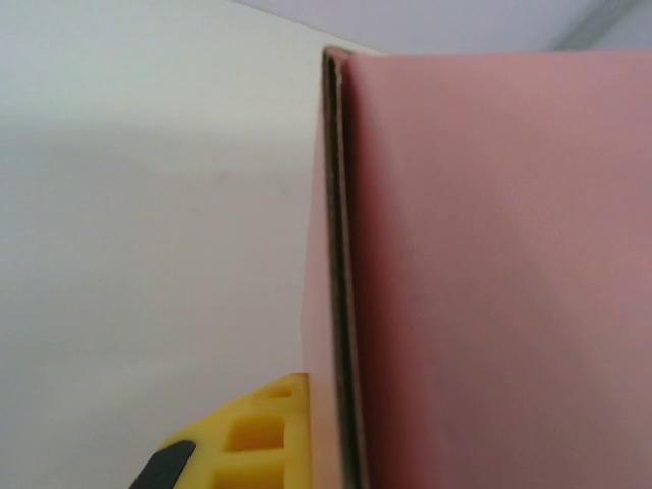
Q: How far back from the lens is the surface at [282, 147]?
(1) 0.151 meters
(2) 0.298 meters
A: (2)
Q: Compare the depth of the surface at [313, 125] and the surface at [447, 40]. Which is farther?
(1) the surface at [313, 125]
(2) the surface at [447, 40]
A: (2)
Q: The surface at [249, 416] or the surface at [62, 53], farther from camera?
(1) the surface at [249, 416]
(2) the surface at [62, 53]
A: (2)
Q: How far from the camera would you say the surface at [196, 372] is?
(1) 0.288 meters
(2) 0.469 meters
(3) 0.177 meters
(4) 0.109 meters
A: (3)
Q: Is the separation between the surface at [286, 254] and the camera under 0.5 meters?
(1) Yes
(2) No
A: (1)
